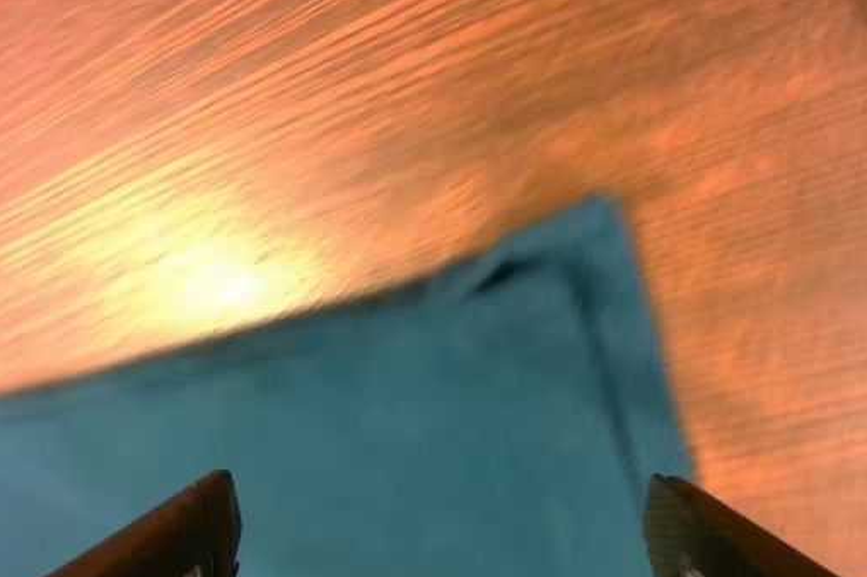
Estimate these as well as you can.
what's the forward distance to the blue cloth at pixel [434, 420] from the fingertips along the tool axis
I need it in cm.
I'd say 6 cm.
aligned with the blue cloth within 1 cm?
No
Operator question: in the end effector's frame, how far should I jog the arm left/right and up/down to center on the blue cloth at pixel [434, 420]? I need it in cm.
The gripper should go 1 cm to the left and 3 cm down.
